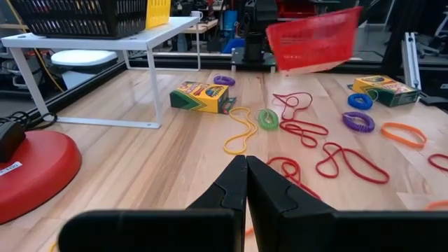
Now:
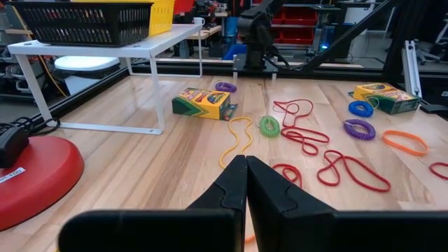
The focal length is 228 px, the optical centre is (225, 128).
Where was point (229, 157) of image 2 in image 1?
[229, 151]
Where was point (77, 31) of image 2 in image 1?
[73, 23]
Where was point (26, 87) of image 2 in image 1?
[22, 82]
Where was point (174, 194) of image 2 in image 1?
[172, 187]
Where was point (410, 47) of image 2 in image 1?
[410, 39]
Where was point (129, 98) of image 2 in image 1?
[127, 92]
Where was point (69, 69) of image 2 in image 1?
[66, 64]
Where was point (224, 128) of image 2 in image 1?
[222, 121]
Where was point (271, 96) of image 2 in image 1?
[270, 90]
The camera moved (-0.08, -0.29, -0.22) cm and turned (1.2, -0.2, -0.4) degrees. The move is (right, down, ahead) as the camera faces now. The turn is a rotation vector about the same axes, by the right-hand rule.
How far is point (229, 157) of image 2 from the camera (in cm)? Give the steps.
In image 1: (229, 151)
Lens distortion: small
With the camera's turn undone = (229, 151) rotated by (-1.2, 0.2, 0.4) degrees = (230, 156)
Disparity in x = 230 - 229 = 1 px, too small to triangulate
Depth by eye ≈ 32.2 cm
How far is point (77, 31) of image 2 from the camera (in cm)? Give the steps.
In image 1: (73, 23)
Lens distortion: small
With the camera's turn undone = (73, 23) rotated by (-1.2, 0.2, 0.4) degrees = (76, 28)
Disparity in y = 28 - 31 = -3 px, too small to triangulate
Depth by eye ≈ 30.0 cm
